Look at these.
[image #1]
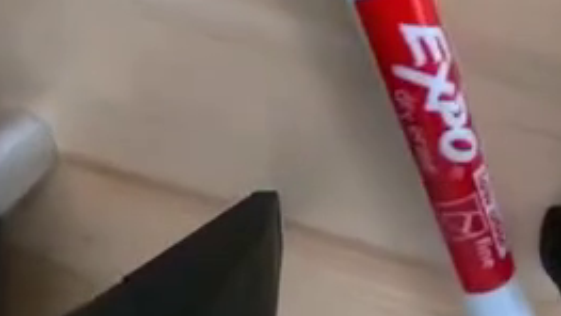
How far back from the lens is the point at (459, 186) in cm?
It's roughly 8.8 cm from the lens.
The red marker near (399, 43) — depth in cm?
I'd estimate 8.0 cm.
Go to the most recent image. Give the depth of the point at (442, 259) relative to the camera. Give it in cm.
I'd estimate 10.1 cm.
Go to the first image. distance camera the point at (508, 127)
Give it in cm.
Depth: 8.5 cm.
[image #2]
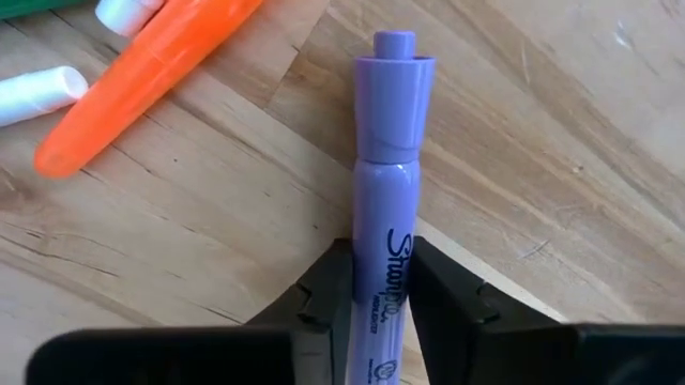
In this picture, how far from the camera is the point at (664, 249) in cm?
Estimated at 8.9 cm.
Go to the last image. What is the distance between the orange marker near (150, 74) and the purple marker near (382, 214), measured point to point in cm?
Around 5.6 cm.
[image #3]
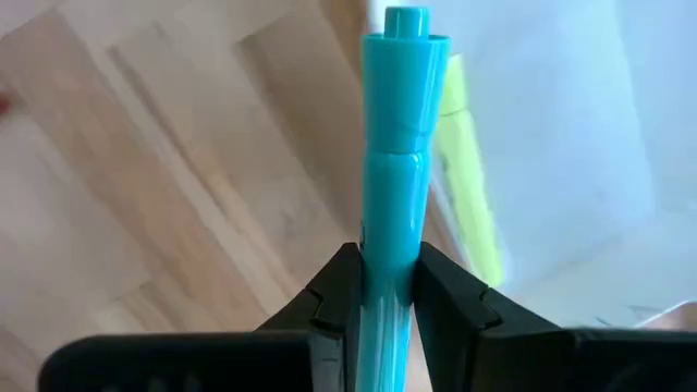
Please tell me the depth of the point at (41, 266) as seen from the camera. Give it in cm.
It's 17.0 cm away.
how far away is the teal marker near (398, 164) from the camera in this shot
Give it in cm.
The camera is 7.8 cm from the teal marker near (398, 164).
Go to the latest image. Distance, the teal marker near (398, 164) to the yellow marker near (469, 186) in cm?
Around 12.1 cm, point to point.
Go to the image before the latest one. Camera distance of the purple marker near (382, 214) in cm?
Roughly 7.9 cm from the viewpoint.
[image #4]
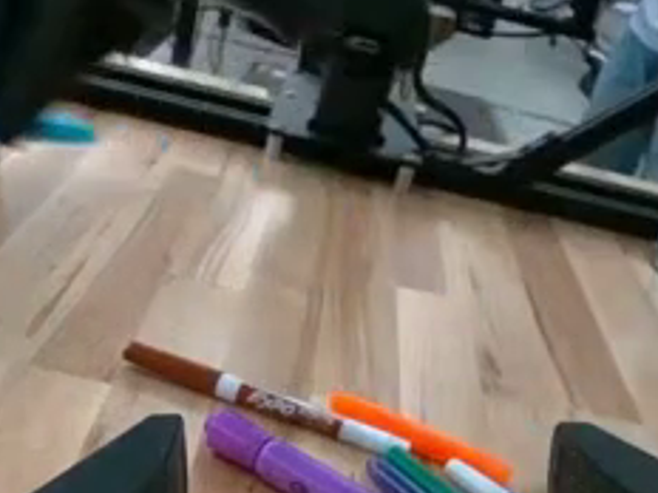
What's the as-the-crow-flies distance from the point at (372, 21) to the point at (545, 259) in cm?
Best guess: 21.6 cm.
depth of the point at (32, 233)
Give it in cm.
Its depth is about 51.8 cm.
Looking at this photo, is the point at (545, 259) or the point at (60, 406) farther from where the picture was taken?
The point at (545, 259) is deeper.
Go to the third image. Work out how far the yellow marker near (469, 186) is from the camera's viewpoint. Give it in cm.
About 18.8 cm.
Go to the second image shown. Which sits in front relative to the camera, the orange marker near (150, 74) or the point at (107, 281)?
The orange marker near (150, 74) is nearer.
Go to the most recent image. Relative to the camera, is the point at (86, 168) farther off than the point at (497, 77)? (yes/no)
no
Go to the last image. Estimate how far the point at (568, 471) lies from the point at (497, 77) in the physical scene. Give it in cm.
My estimate is 357.5 cm.
